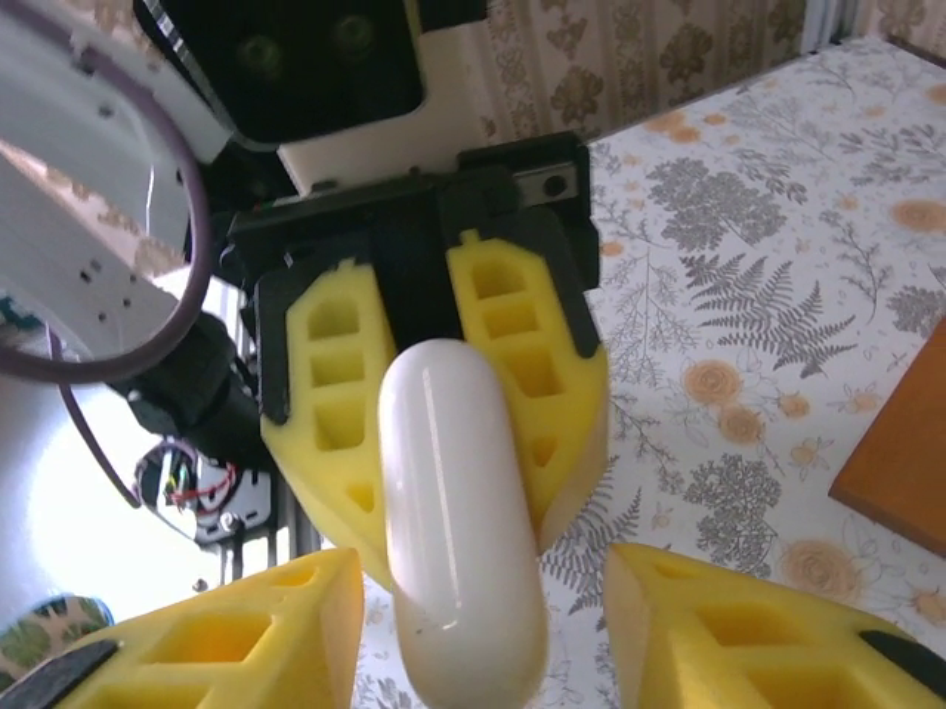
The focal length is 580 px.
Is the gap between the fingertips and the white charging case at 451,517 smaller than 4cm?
yes
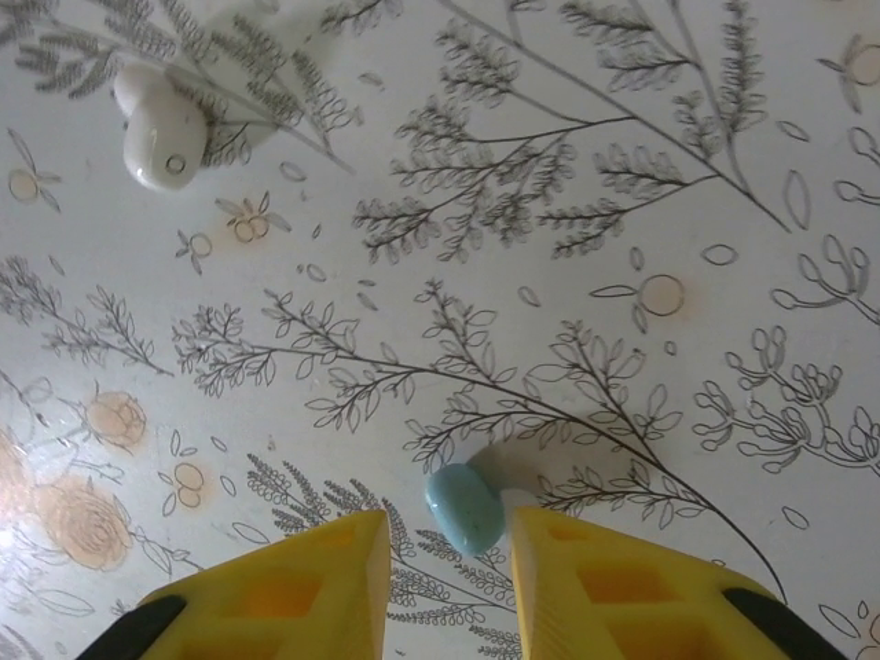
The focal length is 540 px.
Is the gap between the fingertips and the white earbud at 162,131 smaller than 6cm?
no
